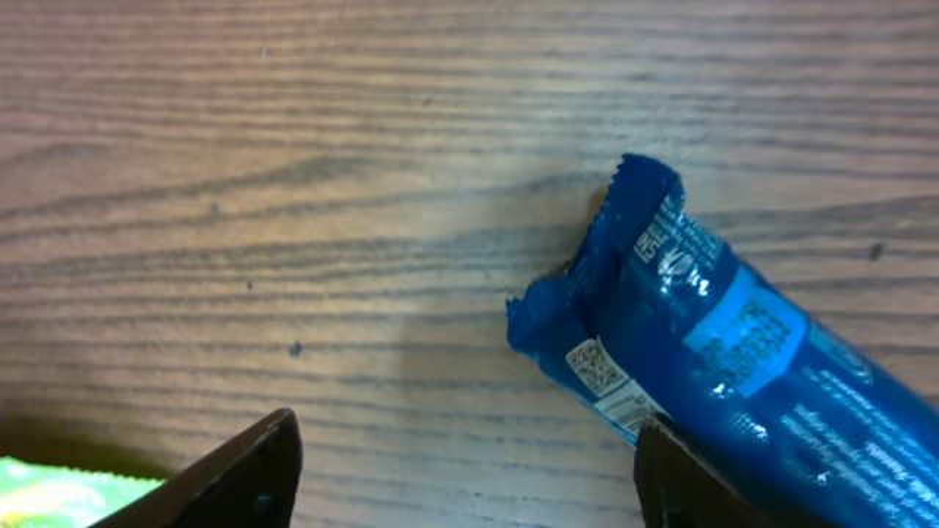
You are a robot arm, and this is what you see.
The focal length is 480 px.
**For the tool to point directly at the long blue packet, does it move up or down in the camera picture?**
up

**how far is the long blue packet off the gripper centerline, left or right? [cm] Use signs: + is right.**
3.7

